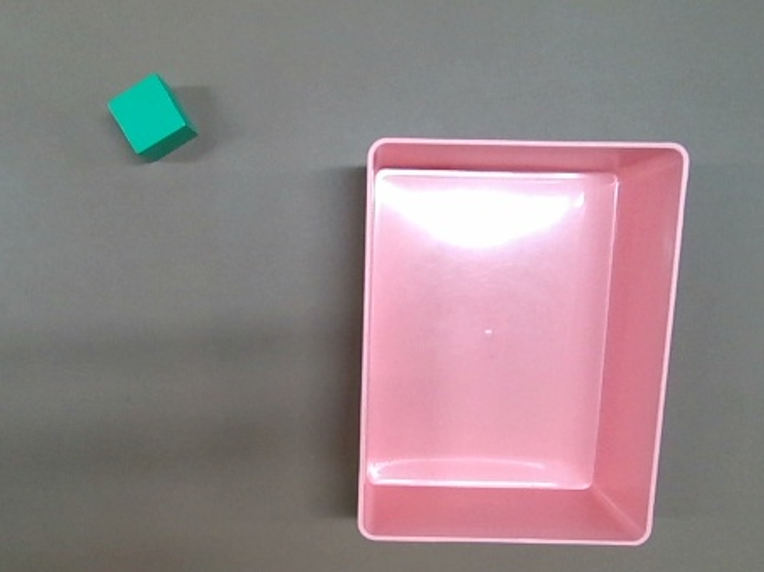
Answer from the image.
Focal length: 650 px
In the picture, is the pink bin at [524, 259] further left or further right than the green cube at [153, 121]?
1. left 2. right
2

Is the green cube at [153, 121] narrow enough to fit in the gripper, which opens to 100 mm?
1. Yes 2. No
1

Vertically in the frame, which direction is the pink bin at [524, 259] from the green cube at [153, 121]: down or up?
1. up 2. down
2

